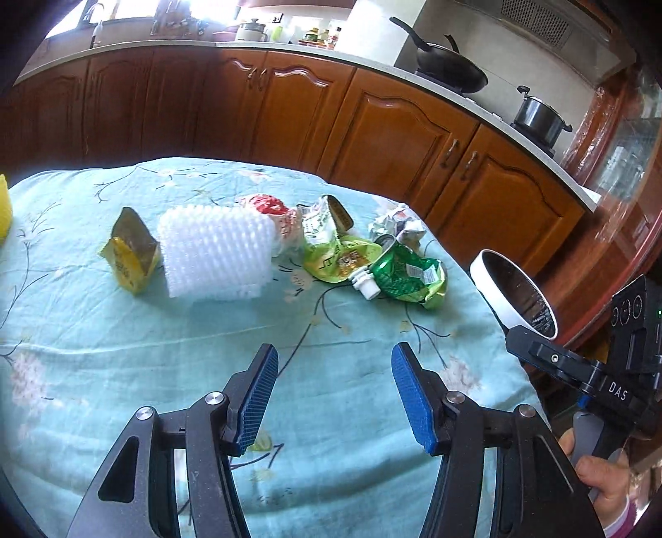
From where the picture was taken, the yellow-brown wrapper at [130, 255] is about 13.4 centimetres away.
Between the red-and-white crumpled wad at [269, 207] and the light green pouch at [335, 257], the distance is 7.9 centimetres.
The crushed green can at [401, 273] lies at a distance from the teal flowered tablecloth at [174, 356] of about 21.5 centimetres.
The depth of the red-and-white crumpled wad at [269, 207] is 21.7 centimetres.
